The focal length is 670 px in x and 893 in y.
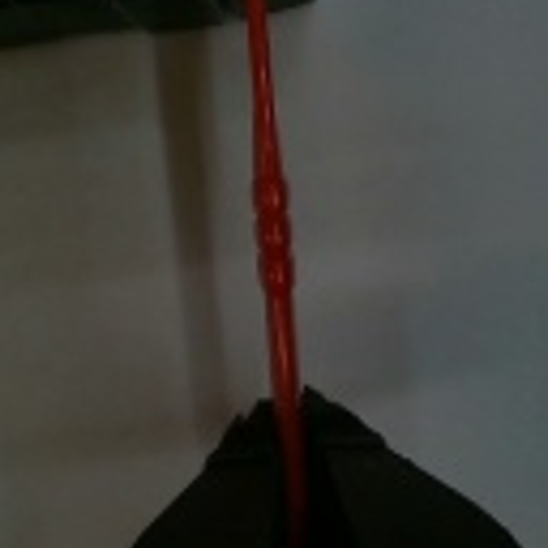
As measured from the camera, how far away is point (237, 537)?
8.7cm

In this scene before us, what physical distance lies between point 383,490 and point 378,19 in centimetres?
10.5

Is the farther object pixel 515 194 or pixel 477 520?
pixel 515 194

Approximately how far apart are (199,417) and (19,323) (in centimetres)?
5.4

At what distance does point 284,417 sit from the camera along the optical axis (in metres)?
0.114

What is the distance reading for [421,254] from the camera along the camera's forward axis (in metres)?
0.177

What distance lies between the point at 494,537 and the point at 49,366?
0.448ft

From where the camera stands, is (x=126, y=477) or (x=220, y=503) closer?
(x=220, y=503)

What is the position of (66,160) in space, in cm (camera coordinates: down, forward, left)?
(-2.2, 18.0, 5.5)

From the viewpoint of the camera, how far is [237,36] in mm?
175

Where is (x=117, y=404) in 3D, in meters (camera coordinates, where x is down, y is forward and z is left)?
(0.027, 0.185, 0.044)

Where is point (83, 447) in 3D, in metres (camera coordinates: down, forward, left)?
(0.037, 0.187, 0.054)

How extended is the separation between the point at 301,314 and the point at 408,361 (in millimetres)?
30

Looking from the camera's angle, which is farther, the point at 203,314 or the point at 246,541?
the point at 203,314

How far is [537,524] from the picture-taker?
7.18 inches

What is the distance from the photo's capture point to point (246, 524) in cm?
9.0

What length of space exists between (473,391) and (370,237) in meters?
0.042

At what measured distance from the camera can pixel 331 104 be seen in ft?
0.575

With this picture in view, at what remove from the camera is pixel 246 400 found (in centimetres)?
18.3

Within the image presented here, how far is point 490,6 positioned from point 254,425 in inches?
4.09

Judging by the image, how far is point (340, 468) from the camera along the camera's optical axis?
4.04 inches
